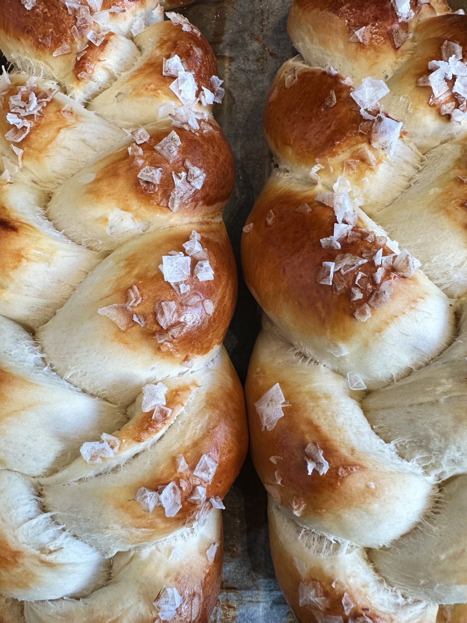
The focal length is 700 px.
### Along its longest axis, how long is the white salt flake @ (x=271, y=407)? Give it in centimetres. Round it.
About 1 cm.

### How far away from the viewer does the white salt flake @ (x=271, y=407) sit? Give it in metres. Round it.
0.16 m or so.

